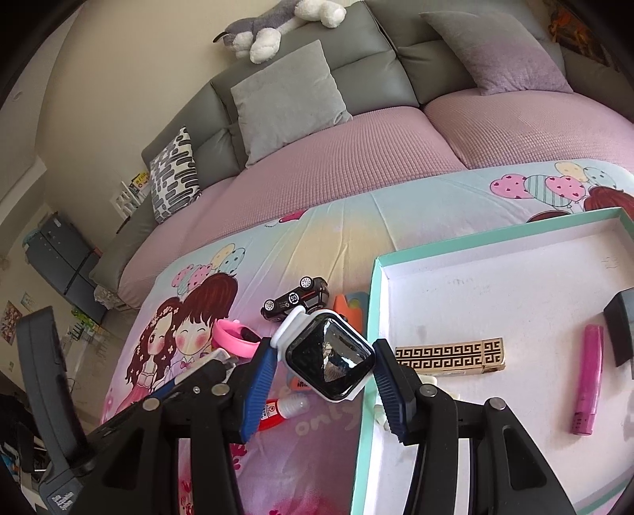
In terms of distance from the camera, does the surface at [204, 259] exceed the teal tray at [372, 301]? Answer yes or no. Yes.
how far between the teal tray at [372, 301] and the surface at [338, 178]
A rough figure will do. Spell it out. Thirty-two centimetres.
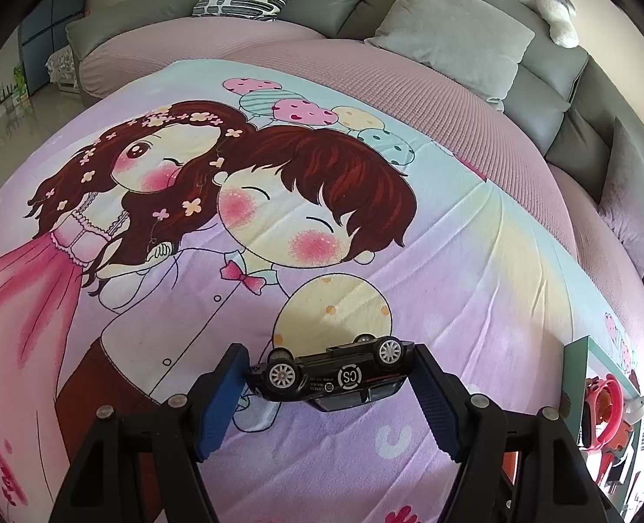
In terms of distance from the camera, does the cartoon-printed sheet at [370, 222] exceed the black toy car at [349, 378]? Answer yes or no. Yes.
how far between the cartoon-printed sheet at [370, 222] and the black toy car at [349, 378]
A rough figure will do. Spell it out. Eleven centimetres.
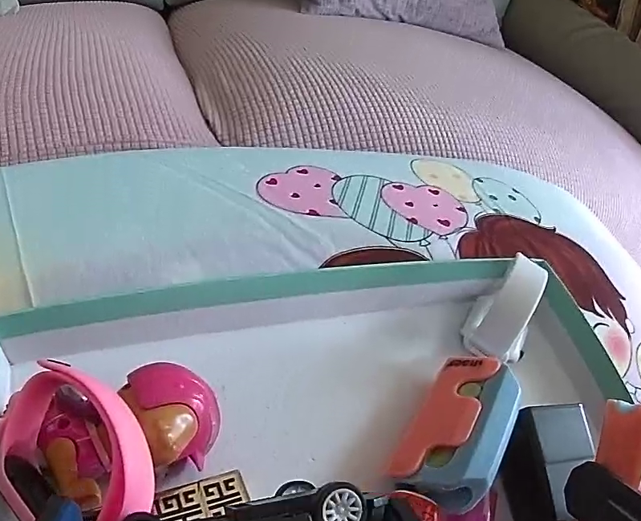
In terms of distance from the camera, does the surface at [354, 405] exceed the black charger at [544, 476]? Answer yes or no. Yes.
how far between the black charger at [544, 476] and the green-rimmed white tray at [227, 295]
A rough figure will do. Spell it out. Fifteen centimetres.
